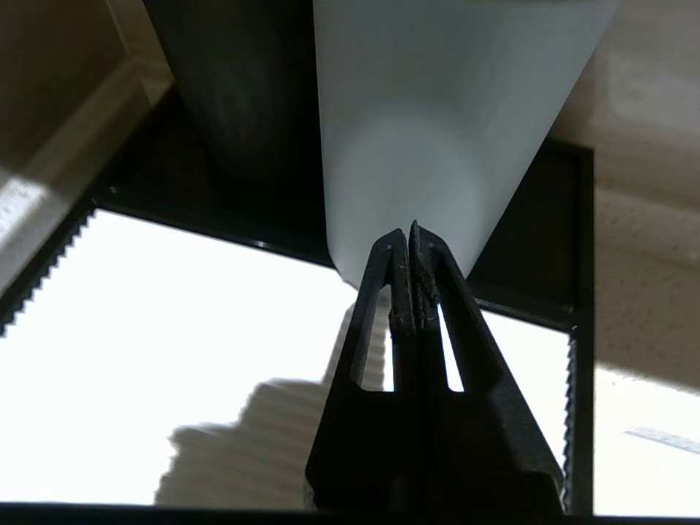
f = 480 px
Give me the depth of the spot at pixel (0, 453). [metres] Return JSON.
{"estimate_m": 0.145}
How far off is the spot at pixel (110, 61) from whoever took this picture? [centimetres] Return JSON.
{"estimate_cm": 27.9}
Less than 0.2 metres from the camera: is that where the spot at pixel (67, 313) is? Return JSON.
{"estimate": true}
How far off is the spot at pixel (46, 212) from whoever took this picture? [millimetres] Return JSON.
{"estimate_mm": 235}
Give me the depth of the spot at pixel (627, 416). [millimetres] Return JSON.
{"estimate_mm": 224}
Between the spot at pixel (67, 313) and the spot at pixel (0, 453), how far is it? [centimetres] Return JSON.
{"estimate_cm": 4.8}
